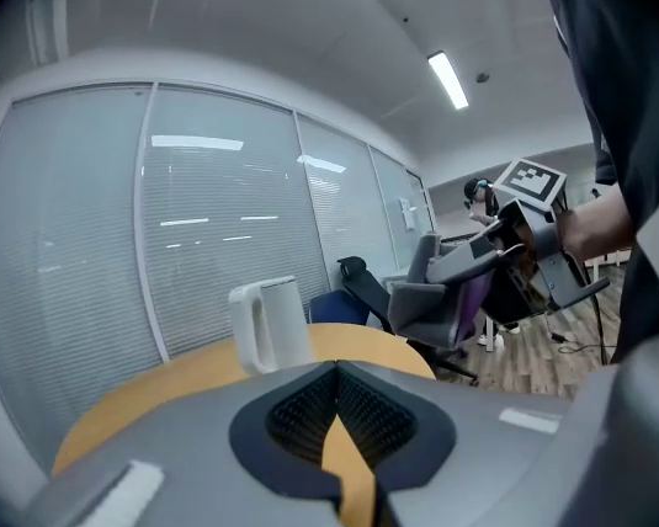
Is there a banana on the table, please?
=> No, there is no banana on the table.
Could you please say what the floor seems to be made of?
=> Wood or wood-look planks
Estimate depth: point [269, 115].
=> 123 centimetres from the camera.
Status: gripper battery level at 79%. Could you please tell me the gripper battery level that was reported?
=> The reported gripper battery level is 79%.
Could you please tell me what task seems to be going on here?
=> Picking up a mug
How distant is the spot at [270, 323] from point [482, 171]?
=> roughly 469 centimetres
Between point [375, 225] and point [394, 186], how far is it?
=> They're about 106 centimetres apart.
